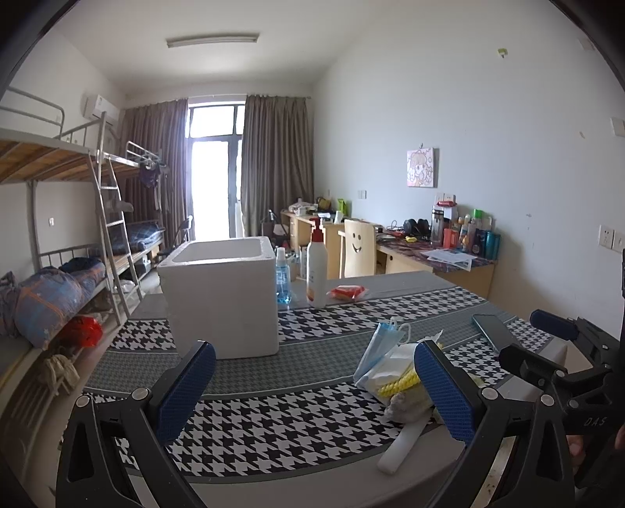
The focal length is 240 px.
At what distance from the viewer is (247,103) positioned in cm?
307.1

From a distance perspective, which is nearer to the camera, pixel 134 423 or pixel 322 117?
pixel 134 423

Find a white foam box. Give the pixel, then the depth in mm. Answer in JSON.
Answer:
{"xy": [222, 297], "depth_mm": 306}

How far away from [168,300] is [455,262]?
1.04m

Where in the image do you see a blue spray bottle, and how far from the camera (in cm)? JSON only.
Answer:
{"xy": [283, 279], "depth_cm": 53.4}

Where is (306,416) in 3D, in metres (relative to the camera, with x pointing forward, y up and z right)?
(0.250, -0.171, -0.010)

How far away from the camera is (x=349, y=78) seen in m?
2.21

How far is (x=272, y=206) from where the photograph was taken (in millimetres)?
3709

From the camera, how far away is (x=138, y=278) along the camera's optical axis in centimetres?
239.7

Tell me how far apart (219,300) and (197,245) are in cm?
16.8

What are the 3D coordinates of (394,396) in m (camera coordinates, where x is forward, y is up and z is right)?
(0.229, -0.137, 0.088)

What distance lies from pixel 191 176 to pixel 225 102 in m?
1.37

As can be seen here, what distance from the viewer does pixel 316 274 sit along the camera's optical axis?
50.6cm

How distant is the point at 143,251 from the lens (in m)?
2.42

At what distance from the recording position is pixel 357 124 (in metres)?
2.28

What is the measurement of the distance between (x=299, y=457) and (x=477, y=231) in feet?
4.50

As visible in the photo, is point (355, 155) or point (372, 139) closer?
point (372, 139)

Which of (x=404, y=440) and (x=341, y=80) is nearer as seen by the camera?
(x=404, y=440)

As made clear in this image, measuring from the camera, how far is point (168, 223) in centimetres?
315.0
